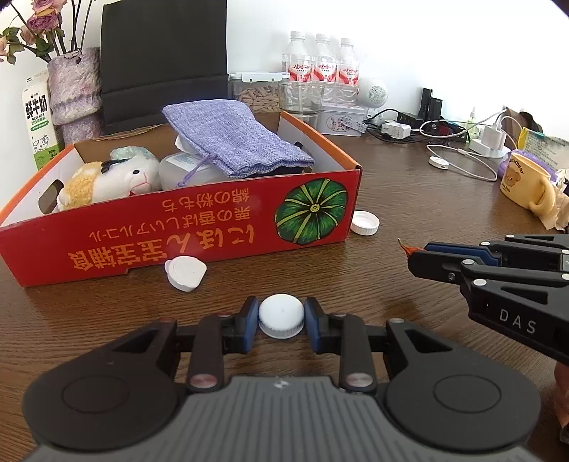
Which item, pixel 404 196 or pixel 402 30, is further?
pixel 402 30

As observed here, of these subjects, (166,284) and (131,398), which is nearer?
(131,398)

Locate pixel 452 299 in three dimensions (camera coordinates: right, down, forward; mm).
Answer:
(140, 50, 182)

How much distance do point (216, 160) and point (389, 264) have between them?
16.4cm

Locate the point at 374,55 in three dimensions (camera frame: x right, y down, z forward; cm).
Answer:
(24.4, -48.3, 54.8)

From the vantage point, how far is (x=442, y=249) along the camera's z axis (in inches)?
6.22

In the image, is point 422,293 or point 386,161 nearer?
point 422,293

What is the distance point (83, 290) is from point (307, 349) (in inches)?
7.30

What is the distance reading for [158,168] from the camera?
241mm

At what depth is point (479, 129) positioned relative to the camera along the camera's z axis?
2.026 feet

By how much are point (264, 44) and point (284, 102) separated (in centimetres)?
18.5

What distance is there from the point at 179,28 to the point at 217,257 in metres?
0.442

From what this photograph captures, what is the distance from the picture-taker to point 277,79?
447 mm

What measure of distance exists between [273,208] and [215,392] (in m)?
0.149

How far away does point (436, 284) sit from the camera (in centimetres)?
19.6

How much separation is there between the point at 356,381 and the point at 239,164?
0.163m

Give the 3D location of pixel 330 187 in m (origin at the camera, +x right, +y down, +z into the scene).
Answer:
(0.036, -0.038, 0.194)

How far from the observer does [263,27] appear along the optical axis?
46.3cm

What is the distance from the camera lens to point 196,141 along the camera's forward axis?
7.98 inches

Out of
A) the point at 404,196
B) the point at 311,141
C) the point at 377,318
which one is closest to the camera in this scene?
the point at 377,318

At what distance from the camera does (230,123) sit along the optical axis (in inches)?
8.91

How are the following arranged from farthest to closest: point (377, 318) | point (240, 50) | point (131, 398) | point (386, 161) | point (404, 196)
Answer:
point (240, 50)
point (386, 161)
point (404, 196)
point (377, 318)
point (131, 398)

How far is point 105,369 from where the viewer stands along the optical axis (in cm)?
5.5
